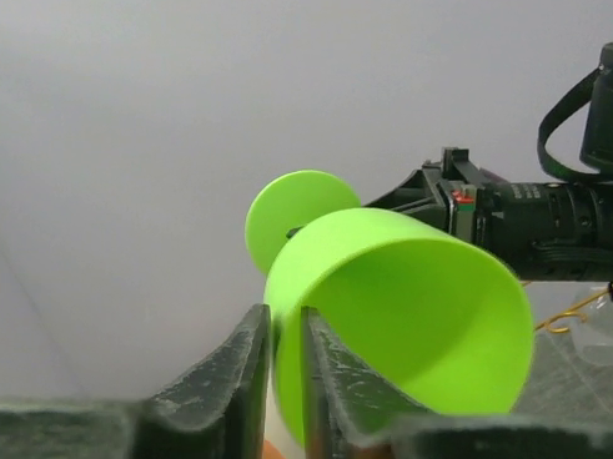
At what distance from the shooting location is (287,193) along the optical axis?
0.287 metres

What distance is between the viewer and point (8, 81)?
65.1 centimetres

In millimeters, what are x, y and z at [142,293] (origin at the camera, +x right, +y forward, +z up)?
(-261, 765, -102)

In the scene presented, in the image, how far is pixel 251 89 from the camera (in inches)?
28.50

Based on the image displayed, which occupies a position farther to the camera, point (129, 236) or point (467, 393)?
point (129, 236)

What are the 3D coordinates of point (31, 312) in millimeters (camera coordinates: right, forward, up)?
(-415, 715, -125)

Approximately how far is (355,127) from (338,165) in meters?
0.062

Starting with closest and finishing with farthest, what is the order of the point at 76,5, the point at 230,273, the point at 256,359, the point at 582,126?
the point at 256,359 → the point at 76,5 → the point at 230,273 → the point at 582,126

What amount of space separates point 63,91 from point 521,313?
68.9cm

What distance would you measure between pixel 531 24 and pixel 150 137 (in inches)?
24.21

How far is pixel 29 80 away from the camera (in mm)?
657

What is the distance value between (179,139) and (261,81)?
0.147m

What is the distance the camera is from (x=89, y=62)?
668 millimetres

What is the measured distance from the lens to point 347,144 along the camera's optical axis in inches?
30.60

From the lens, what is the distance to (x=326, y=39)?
73.0 cm

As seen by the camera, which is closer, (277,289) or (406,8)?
(277,289)

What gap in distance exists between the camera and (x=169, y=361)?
2.639 ft

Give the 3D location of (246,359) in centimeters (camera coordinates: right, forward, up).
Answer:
(-1.2, 9.6, -2.6)

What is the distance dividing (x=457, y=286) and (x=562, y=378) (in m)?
0.786

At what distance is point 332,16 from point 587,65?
1.455 feet

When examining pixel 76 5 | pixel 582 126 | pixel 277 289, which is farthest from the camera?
pixel 582 126

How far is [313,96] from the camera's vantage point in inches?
29.39

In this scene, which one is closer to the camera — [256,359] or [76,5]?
[256,359]
